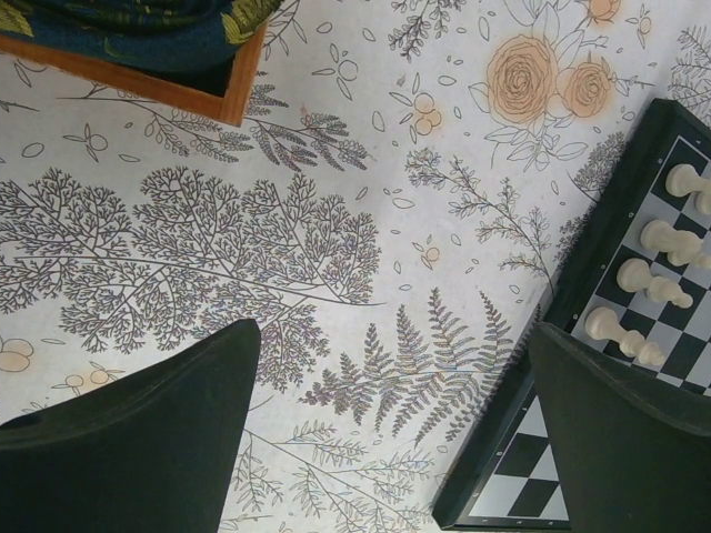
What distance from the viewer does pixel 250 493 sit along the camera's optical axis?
0.834 feet

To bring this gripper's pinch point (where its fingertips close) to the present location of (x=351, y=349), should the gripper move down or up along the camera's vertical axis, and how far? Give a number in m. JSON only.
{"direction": "down", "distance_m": 0.021}

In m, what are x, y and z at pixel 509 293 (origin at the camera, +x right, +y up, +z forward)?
(0.086, -0.015, 0.260)

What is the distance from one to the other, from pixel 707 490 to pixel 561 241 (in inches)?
8.44

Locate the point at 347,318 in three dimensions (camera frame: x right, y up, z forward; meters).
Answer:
(-0.003, -0.025, 0.235)

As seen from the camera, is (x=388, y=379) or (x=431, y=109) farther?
(x=388, y=379)

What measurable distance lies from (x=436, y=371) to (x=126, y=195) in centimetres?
17.3

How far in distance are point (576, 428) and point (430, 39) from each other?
0.164 m

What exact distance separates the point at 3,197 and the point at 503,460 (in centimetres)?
27.7

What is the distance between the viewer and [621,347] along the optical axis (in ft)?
0.827

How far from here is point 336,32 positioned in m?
0.189

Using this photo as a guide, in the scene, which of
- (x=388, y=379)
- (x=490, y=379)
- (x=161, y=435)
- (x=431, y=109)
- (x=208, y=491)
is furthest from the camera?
(x=490, y=379)

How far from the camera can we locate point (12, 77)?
6.57 inches

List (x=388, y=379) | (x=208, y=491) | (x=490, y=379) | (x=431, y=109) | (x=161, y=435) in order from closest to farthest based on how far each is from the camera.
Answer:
(x=161, y=435) → (x=208, y=491) → (x=431, y=109) → (x=388, y=379) → (x=490, y=379)

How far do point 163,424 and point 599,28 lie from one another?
0.247 metres

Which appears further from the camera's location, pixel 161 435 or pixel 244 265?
pixel 244 265

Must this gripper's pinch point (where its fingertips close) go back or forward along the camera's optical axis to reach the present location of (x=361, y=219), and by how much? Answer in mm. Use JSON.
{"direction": "forward", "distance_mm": 71}

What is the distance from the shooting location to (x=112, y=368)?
0.210m

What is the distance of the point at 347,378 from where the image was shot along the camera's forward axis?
247 millimetres

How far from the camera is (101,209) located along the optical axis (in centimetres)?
18.8

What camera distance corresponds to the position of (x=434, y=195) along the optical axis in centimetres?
22.6

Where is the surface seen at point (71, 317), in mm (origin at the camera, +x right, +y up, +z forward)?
(-111, -20, 198)

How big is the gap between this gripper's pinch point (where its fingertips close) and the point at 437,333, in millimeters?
112

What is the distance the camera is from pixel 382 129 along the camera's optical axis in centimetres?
20.7

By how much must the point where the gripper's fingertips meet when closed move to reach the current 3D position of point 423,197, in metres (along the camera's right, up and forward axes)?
(0.020, 0.053, 0.076)

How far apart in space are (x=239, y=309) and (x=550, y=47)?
18.8 cm
